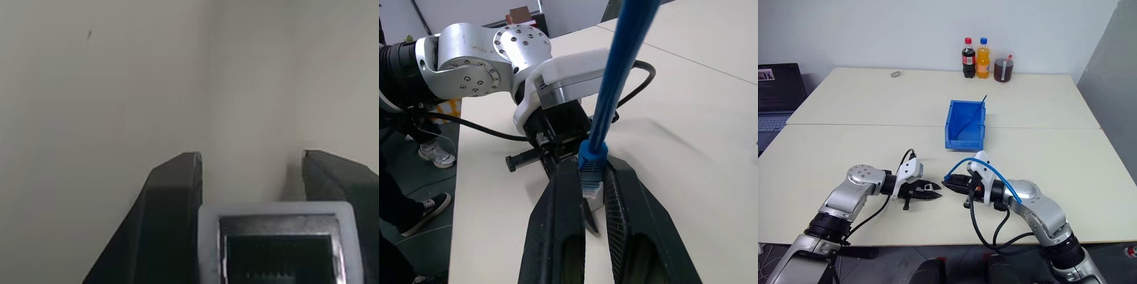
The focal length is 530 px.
true distance point (280, 213) to point (254, 40)	6 centimeters
point (137, 129)–the white coupler at (280, 276) distance	5 centimeters
point (268, 173) z-depth	10 centimeters
estimated depth of the white coupler at (280, 276)	7 centimeters
point (158, 112) distance from lens	11 centimeters
point (137, 129) camera depth	11 centimeters
estimated 3D distance, point (192, 9) to point (170, 204)	6 centimeters
depth order point (280, 213) vs point (254, 40) - farther	point (254, 40)
